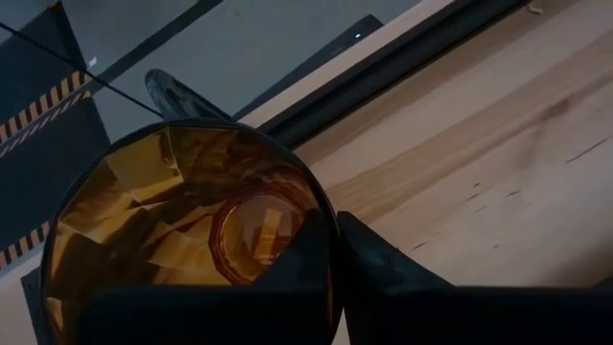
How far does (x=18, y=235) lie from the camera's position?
1185 millimetres

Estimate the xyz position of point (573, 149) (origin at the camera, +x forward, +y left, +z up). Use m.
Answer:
(0.177, -0.152, 0.015)

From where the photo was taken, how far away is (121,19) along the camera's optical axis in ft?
4.072

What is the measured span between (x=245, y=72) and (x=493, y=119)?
3.166 ft

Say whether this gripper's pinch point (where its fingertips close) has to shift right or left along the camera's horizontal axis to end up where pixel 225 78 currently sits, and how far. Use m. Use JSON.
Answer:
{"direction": "left", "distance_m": 0.294}

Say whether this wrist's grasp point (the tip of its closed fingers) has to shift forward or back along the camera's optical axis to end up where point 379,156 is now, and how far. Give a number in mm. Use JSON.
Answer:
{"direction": "forward", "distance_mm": 93}

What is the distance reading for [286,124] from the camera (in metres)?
0.210

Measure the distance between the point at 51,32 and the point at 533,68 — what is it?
1795 mm

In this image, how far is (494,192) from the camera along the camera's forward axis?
0.184m

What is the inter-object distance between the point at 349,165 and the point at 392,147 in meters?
0.030

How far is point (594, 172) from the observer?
17.2 cm

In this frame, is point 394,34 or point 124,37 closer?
point 394,34

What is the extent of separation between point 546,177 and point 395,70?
109mm

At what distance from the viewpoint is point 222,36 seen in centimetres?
109.8

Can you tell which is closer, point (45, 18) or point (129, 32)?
point (129, 32)

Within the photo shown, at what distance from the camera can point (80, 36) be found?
1.278 metres

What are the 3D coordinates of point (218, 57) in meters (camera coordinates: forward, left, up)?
(1.083, 0.315, 0.415)

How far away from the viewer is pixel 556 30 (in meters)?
0.188

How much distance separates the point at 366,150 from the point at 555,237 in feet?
0.384

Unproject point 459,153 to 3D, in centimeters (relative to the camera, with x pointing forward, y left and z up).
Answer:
(19.1, -9.3, 1.4)

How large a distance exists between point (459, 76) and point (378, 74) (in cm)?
5.2

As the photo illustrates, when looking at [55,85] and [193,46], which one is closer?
[193,46]

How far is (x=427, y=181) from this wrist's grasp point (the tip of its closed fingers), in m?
0.107

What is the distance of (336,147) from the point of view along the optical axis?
0.210 metres

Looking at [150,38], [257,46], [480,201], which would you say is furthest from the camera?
[150,38]

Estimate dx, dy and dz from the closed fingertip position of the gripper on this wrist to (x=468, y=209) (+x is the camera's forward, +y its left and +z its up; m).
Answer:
(0.077, -0.087, -0.001)

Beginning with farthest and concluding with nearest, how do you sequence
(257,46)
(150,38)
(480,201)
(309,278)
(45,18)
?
(45,18) > (150,38) > (257,46) > (480,201) > (309,278)
